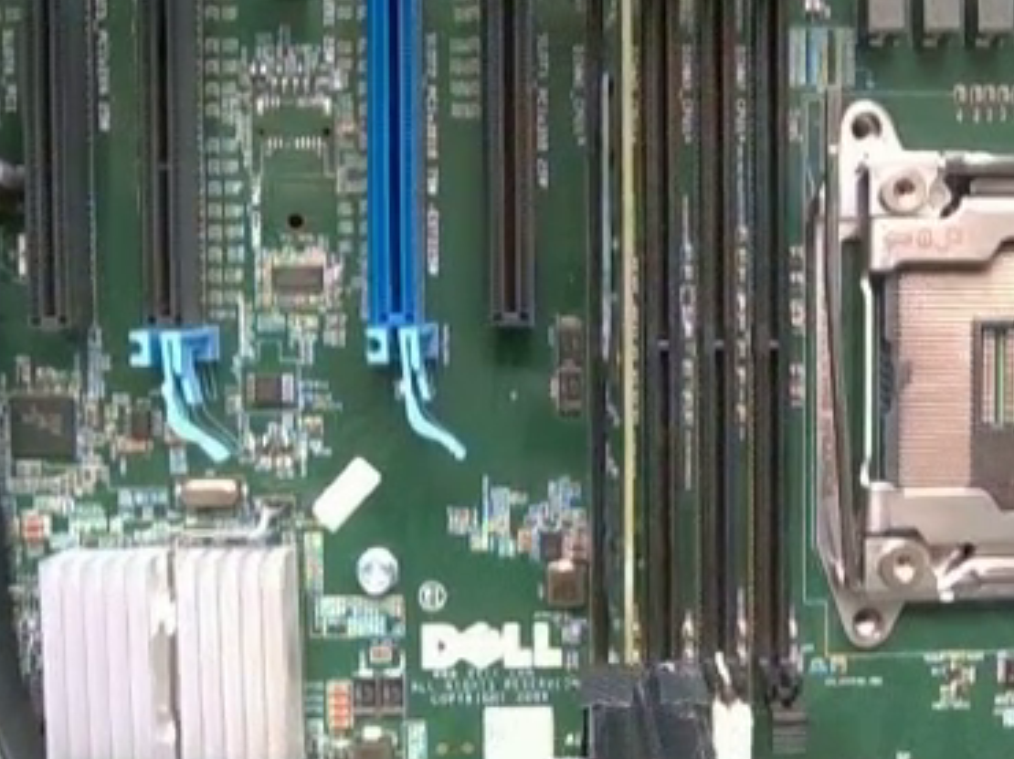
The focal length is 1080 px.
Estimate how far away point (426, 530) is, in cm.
20.3
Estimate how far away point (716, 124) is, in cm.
20.1
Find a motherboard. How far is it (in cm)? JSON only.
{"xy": [596, 198], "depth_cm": 20.1}
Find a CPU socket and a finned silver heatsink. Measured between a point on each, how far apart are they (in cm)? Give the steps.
CPU socket: pixel (1009, 343), depth ≈ 20.4 cm
Finned silver heatsink: pixel (168, 639), depth ≈ 19.3 cm
Difference across the image ≈ 16.4 cm
Depth difference = 20.4 - 19.3 = 1.1 cm
Distance = sqrt(difference across the image^2 + depth difference^2) = sqrt(16.4^2 + 1.1^2) = 16.4 cm
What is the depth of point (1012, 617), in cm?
20.8
